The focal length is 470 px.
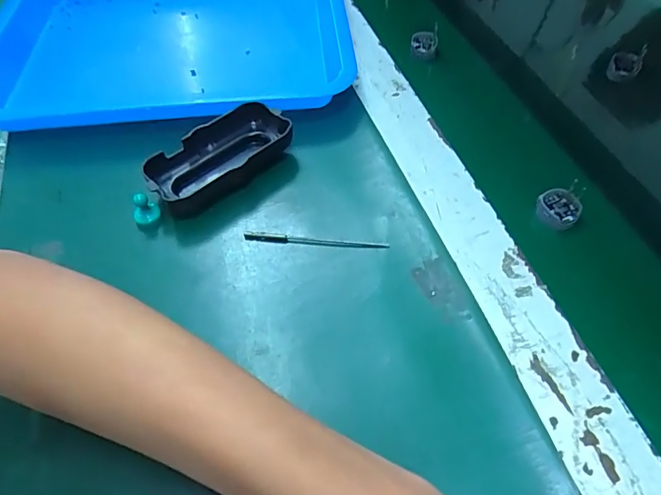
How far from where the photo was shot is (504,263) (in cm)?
30.5

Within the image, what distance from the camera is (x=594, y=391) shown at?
25.5 centimetres

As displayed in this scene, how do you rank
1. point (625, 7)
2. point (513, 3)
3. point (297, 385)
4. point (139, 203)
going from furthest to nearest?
point (513, 3)
point (625, 7)
point (139, 203)
point (297, 385)

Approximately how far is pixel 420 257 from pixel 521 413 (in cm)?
10.7

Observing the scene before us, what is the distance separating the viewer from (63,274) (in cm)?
24.2

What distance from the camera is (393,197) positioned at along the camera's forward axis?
1.098 feet

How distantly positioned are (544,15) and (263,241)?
1237 millimetres

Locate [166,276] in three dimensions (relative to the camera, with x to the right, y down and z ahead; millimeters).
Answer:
(-109, 20, 314)

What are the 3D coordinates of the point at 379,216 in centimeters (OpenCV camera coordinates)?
(3.4, -2.2, 32.6)

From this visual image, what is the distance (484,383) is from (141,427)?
17.5 centimetres

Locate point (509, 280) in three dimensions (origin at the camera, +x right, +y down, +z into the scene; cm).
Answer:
(11.4, 2.1, 29.8)

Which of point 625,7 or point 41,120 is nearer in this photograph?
point 41,120

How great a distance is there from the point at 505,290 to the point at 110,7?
0.524 m

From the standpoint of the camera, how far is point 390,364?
26.5 centimetres

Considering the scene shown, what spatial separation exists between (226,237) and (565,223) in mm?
238

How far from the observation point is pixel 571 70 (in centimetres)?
117.7

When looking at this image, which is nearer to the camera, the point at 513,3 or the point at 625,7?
the point at 625,7

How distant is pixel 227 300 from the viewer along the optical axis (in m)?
0.297

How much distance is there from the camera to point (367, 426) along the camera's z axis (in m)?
0.248

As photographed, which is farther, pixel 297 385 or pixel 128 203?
pixel 128 203

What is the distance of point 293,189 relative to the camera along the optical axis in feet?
1.159

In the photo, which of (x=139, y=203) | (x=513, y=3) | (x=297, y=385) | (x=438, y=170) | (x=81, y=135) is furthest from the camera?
(x=513, y=3)

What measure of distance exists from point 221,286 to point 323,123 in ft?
0.564
